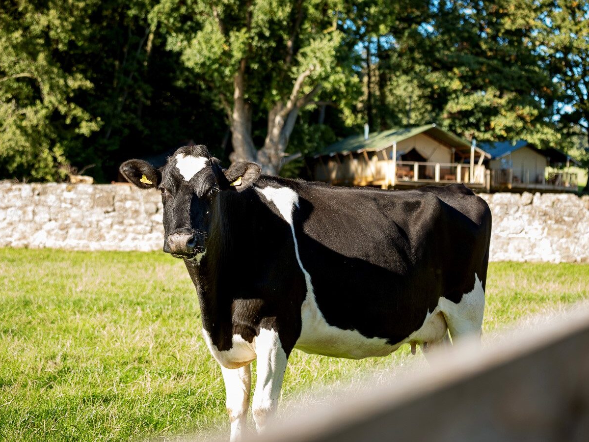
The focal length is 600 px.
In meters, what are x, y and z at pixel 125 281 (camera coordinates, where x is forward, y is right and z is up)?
(10.07, -2.84, -1.02)

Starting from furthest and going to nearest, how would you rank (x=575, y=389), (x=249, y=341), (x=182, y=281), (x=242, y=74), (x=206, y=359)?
(x=242, y=74) > (x=182, y=281) > (x=206, y=359) > (x=249, y=341) > (x=575, y=389)

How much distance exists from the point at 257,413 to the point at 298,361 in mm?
2057

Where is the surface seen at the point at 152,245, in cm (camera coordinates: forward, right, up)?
(1527, -362, -62)

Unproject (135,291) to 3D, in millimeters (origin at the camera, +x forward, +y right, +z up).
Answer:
(9138, -2430, -1078)

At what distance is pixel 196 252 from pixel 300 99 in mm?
22493

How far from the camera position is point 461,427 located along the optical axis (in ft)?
2.11

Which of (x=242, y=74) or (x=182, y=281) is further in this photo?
(x=242, y=74)

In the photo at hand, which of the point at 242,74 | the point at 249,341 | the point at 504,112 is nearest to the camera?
the point at 249,341

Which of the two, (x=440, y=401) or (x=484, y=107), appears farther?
(x=484, y=107)

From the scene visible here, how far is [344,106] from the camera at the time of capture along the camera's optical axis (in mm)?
24649

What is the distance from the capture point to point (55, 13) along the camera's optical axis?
74.2 ft

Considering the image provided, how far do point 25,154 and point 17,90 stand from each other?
264 cm

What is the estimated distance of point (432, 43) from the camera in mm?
36379

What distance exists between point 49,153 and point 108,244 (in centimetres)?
1238

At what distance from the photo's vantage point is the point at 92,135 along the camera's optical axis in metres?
30.4

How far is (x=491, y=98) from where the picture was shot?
1398 inches

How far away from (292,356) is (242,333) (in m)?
2.22

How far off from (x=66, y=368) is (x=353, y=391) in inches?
103

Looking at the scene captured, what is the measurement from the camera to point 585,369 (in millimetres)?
795

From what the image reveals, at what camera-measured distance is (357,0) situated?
79.7 feet

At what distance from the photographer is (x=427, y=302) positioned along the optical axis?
4.52 m

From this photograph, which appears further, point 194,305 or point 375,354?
point 194,305
